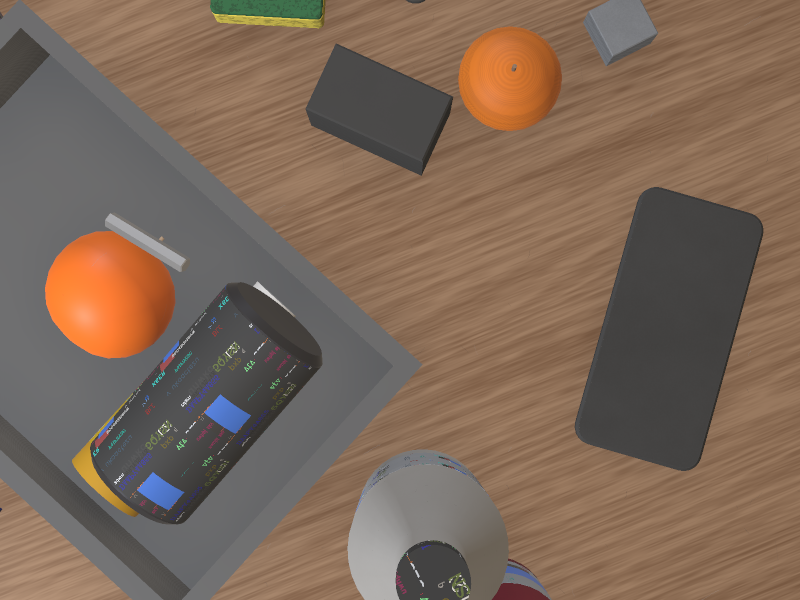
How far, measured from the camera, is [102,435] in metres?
0.81

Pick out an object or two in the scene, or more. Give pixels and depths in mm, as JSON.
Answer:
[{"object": "block", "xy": [619, 28], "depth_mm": 895}, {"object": "bottle", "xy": [426, 532], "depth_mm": 658}]

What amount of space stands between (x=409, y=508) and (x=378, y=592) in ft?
0.14

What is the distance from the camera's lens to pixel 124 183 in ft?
3.01

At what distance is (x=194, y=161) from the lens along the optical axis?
0.85 meters

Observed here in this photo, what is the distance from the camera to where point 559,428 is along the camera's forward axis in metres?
0.91

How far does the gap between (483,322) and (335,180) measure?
0.12m

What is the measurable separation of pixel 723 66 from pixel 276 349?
0.34 meters

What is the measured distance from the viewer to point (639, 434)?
90.6cm

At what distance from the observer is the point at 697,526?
2.990 feet

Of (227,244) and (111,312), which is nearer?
(111,312)

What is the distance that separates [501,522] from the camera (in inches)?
28.50

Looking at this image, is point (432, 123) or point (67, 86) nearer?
point (432, 123)

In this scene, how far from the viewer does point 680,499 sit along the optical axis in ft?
2.99

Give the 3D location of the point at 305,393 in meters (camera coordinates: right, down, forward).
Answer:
(-0.056, 0.055, 0.912)

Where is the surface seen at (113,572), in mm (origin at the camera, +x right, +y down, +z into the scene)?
(-155, 148, 836)

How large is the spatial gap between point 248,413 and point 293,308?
13.2cm

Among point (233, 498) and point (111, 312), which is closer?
point (111, 312)
